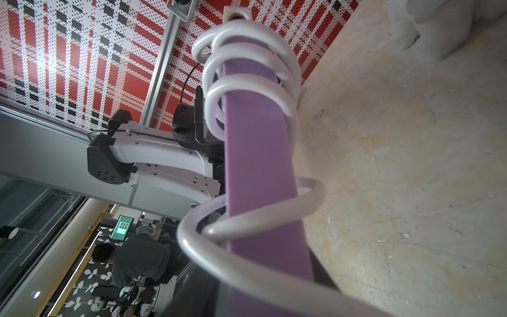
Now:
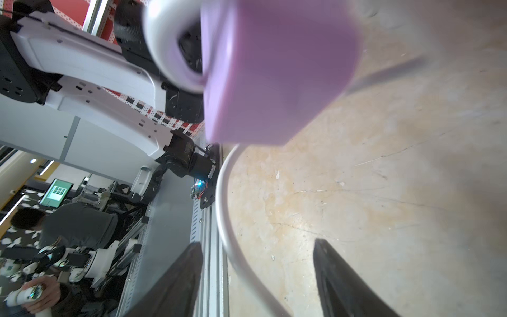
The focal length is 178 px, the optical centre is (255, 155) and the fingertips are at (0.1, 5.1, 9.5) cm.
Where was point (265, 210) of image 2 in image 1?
[321, 258]
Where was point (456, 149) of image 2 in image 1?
out of view
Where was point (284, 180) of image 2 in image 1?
[337, 225]
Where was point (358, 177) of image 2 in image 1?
[424, 228]
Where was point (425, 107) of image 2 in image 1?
[494, 151]
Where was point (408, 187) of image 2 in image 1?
[493, 247]
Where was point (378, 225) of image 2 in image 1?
[463, 291]
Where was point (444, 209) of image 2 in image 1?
out of view
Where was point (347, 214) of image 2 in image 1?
[420, 273]
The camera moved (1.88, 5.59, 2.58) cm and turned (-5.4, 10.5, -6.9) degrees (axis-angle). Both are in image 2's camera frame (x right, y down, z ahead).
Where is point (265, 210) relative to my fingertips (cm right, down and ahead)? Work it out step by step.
Match in image 1: (321, 258)
Lens distortion: small, but non-square pixels can throw off triangulation
Depth by eye ≈ 31.4 cm
Right of the camera ≈ 1.9 cm
Down from the camera ≈ 9.1 cm
Offset = (right, down, depth) - fingertips = (1.9, 9.1, 31.4) - (0.1, 5.1, 9.5) = (1.8, 4.0, 21.9) cm
Between the fingers? no
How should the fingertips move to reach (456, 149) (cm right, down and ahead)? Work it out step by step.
Match in image 1: out of view, so can't triangulate
Depth by eye ≈ 17.2 cm
Right of the camera ≈ 19.6 cm
Down from the camera ≈ -0.6 cm
Offset = (right, down, depth) - fingertips = (19.6, -0.6, 17.2) - (0.1, 5.1, 9.5) = (19.5, -5.7, 7.7) cm
Between the fingers? no
